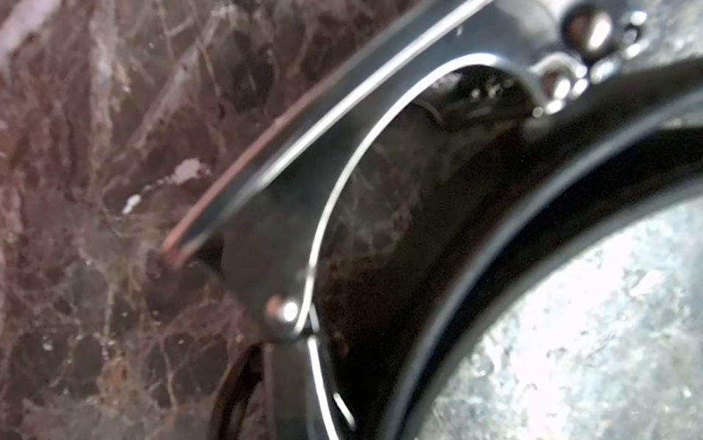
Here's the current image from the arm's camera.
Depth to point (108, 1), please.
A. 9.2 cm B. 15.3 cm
A

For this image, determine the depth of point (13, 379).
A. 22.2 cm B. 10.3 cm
B

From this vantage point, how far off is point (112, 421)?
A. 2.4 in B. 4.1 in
B

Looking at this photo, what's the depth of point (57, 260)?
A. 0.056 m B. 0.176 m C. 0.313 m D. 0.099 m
D

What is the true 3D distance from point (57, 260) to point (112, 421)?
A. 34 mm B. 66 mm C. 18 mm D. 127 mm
A

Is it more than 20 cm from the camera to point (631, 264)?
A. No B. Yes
A

